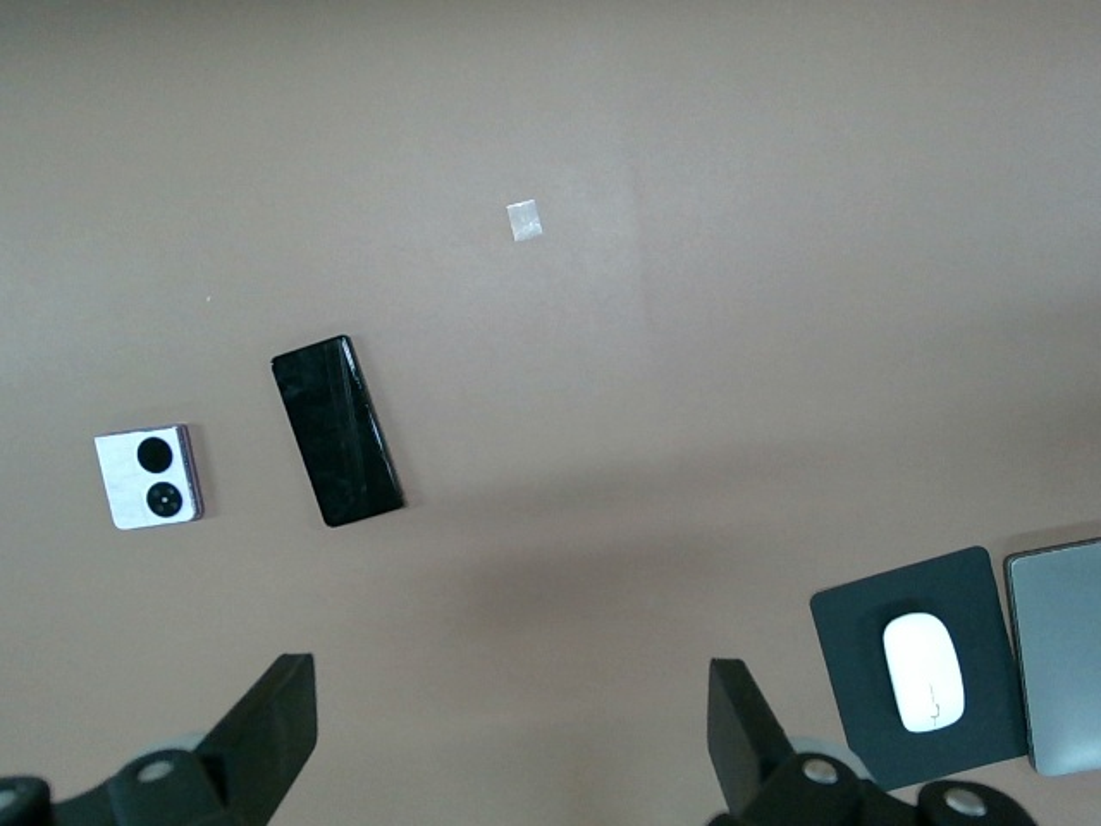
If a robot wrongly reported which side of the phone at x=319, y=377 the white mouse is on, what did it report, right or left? Left
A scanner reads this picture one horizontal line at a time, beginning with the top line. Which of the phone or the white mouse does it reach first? The phone
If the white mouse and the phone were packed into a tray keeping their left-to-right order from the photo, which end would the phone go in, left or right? Left
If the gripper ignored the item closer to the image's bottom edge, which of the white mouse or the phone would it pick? The phone
